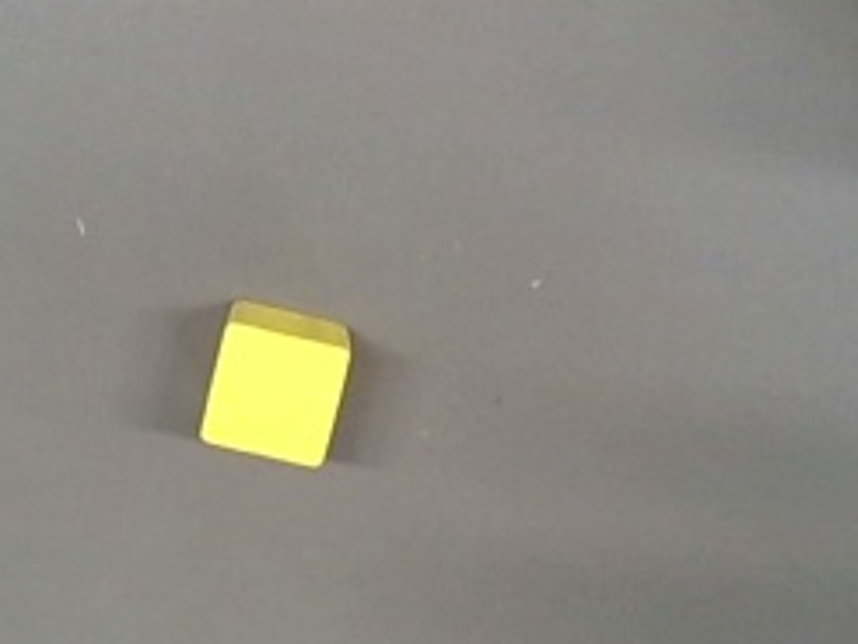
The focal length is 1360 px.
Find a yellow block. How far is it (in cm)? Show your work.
Position in the image: (278, 383)
Opposite edges: (260, 453), (295, 313)
Span in the image = sqrt((295 - 260)^2 + (453 - 313)^2) = 144 px
Real span: about 5.7 cm
Depth = focal length * real span / span in the image = 1360 * 5.7 / 144 = 53.8 cm
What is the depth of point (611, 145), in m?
0.560
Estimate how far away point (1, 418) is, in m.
0.581
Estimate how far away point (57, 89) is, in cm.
56.0
